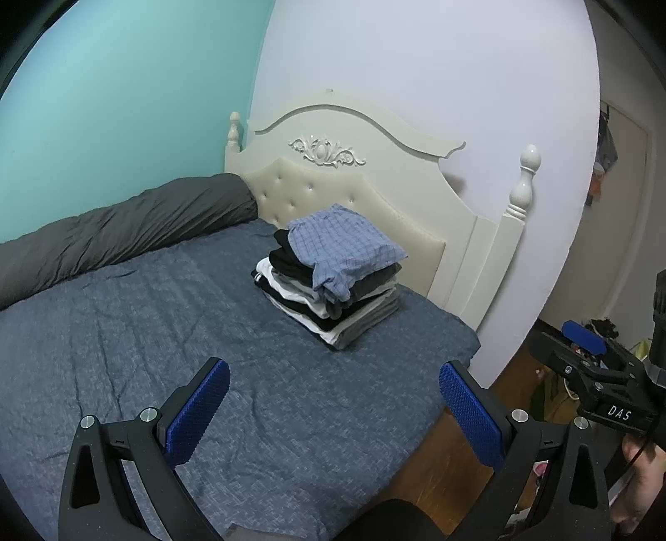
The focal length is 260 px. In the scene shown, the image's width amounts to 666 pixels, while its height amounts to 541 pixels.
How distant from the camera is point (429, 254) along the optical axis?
0.71 m

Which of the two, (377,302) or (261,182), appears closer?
(377,302)

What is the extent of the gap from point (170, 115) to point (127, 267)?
0.79 m

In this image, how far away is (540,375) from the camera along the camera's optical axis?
112.3 cm

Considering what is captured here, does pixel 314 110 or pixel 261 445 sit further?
pixel 314 110

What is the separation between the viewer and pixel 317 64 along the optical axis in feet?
2.64

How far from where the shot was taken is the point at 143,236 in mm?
785

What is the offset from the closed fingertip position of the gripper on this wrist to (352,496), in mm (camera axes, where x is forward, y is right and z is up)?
(167, 34, -303)

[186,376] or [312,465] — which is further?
[186,376]

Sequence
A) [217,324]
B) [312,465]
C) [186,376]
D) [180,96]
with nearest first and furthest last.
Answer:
[312,465] → [186,376] → [217,324] → [180,96]

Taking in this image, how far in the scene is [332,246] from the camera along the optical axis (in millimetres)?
498

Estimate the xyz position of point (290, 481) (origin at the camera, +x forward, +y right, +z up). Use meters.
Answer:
(0.308, -0.064, -0.314)

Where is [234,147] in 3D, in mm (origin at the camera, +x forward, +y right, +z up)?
(1194, -534, 749)

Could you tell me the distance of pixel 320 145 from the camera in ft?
2.74

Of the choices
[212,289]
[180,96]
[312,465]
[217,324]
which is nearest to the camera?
[312,465]

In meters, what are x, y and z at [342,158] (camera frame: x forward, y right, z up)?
(0.801, 0.038, 0.426)

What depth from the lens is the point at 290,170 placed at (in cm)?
96.0

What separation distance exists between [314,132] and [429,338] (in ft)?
2.63

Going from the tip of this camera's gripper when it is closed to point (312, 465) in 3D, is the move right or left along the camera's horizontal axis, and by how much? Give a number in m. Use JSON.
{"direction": "left", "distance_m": 0.031}

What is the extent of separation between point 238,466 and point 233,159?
4.509ft

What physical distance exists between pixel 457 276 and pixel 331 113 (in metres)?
0.69

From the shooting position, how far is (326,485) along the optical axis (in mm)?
311

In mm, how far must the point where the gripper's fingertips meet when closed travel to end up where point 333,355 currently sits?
458

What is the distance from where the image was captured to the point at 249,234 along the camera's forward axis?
104.5 centimetres

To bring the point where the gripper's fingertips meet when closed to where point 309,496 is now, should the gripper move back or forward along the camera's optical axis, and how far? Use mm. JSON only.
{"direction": "forward", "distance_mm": 156}

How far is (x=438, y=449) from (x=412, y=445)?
0.62 meters

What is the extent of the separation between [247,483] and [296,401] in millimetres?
195
